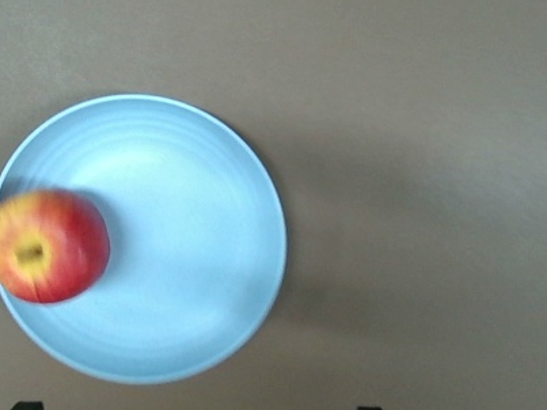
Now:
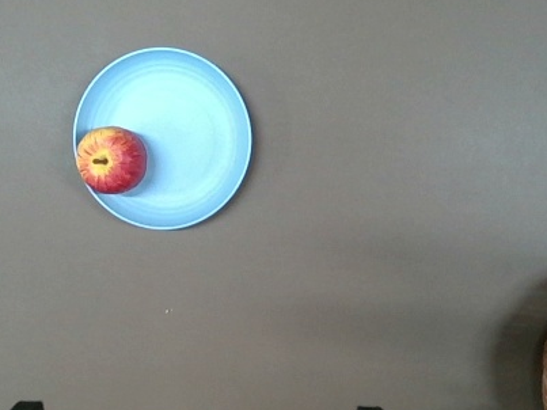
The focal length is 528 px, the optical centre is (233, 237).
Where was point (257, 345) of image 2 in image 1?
out of view
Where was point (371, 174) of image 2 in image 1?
[445, 325]
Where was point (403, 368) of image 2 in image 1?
out of view
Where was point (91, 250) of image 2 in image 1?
[7, 384]
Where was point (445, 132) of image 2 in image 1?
out of view
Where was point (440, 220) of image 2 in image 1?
[526, 396]
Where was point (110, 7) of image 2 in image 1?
[73, 6]
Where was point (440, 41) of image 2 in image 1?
out of view
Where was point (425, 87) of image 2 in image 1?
out of view
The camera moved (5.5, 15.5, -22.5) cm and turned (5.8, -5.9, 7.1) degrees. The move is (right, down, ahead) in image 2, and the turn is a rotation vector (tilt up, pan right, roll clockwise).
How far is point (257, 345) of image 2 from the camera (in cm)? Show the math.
Match in image 1: out of view, so can't triangulate
Depth by eye ≈ 63.1 cm
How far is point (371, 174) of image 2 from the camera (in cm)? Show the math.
Match in image 1: (445, 325)
Lens distortion: small
Without the rotation = (445, 325) rotated by (-5.8, 5.9, -7.1) degrees = (530, 354)
Disparity in y = 354 − 174 = 180 px
Pixels from centre = 354 − 237 = 117 px
Depth = (focal length × move down − pixels from centre × move ahead) / disparity = (528 × 15.5 − 117 × (-22.5)) / 180 = (8184 − (-2632.5)) / 180 = 10816.5 / 180 = 60.1 cm
